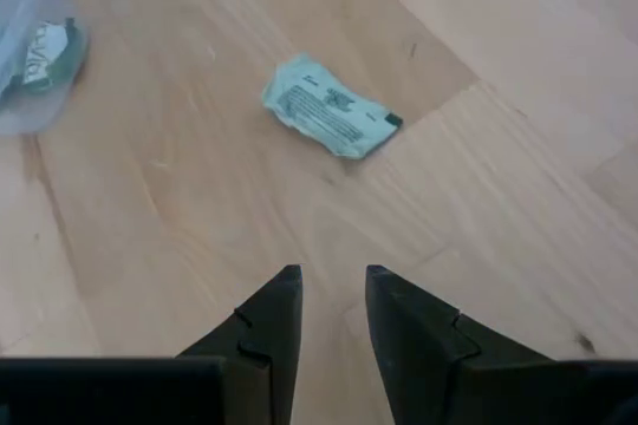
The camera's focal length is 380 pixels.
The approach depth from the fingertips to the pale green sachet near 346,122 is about 2.2 inches.
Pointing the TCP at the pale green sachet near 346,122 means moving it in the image up.
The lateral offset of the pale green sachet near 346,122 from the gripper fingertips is 0.4 inches to the right.
